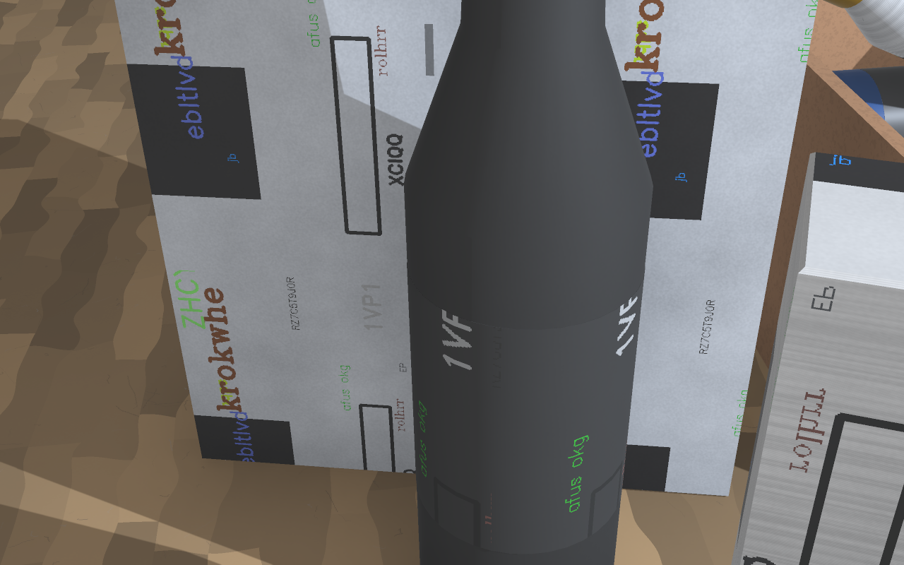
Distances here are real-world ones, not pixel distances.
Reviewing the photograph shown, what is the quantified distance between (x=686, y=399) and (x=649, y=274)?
0.049 metres

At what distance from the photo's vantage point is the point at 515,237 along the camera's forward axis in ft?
0.776

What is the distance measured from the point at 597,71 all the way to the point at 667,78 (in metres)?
0.057

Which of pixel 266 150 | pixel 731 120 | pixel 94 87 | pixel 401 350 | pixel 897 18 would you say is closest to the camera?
pixel 731 120

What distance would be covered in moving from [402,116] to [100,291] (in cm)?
22.7

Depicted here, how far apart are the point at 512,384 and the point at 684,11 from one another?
0.340ft

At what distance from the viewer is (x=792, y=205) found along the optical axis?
38.5 cm

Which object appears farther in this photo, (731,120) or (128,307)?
(128,307)

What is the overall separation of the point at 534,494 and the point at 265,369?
11.5 centimetres

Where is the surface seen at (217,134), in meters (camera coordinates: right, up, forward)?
(-0.067, 0.042, 0.308)

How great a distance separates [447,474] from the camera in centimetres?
28.6

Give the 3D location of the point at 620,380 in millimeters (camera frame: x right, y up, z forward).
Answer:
(42, -25, 272)

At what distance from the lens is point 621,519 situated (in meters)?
0.355

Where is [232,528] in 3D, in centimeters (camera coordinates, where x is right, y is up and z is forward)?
(-7.2, -8.1, 35.4)

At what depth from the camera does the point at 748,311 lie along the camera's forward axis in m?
0.320

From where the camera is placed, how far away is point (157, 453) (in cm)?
38.4

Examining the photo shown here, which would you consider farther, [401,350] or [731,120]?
[401,350]

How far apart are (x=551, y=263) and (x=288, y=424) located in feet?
0.518

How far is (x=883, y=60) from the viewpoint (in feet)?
1.961

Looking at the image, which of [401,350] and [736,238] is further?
[401,350]

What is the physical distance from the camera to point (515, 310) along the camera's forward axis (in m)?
0.247

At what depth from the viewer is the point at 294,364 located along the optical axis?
35.2 cm

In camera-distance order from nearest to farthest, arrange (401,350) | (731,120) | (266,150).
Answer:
(731,120), (266,150), (401,350)
